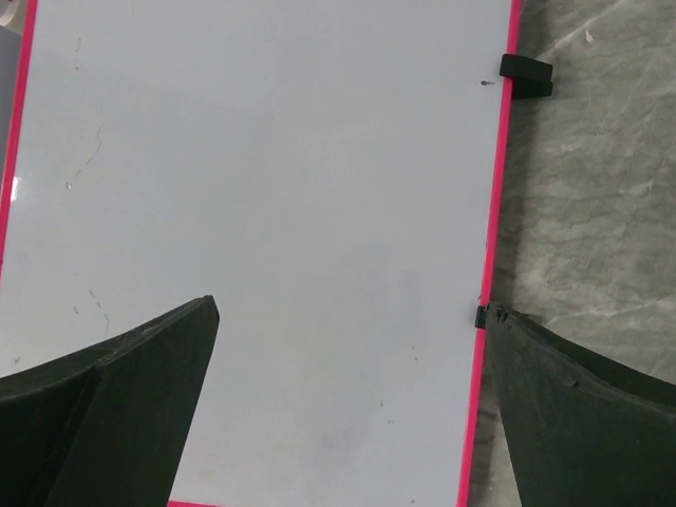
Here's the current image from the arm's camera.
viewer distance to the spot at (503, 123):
27.2 cm
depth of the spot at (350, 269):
27.5 cm
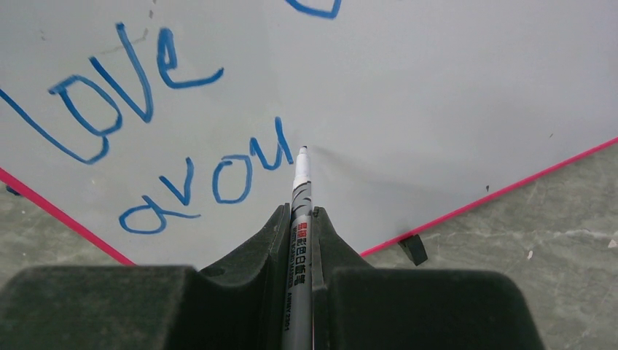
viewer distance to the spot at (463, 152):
23.4 cm
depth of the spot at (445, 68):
18.8 cm
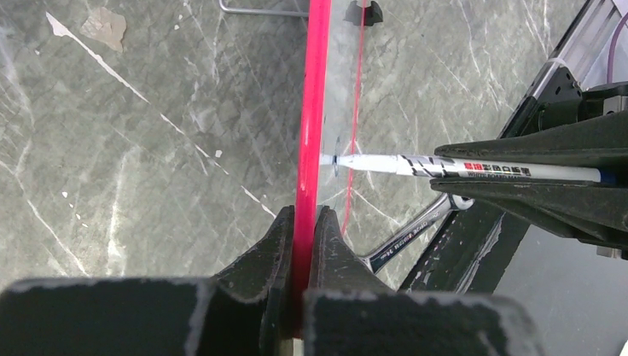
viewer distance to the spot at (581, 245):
56.2 cm
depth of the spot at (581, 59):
57.4 cm
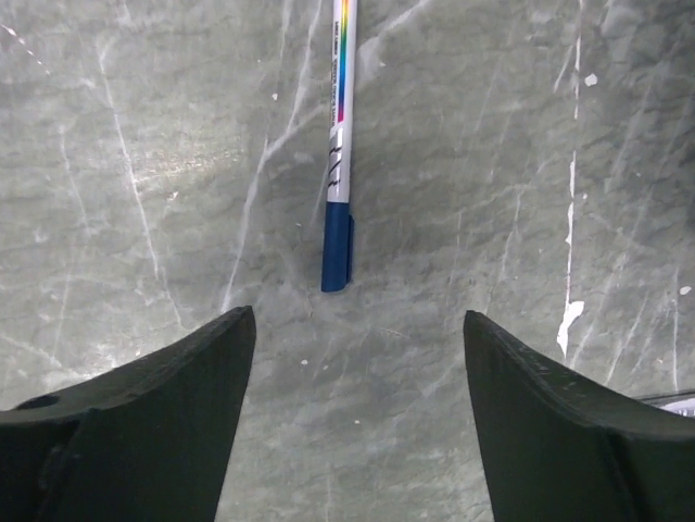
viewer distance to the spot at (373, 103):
22.0 cm
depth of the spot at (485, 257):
24.4 cm
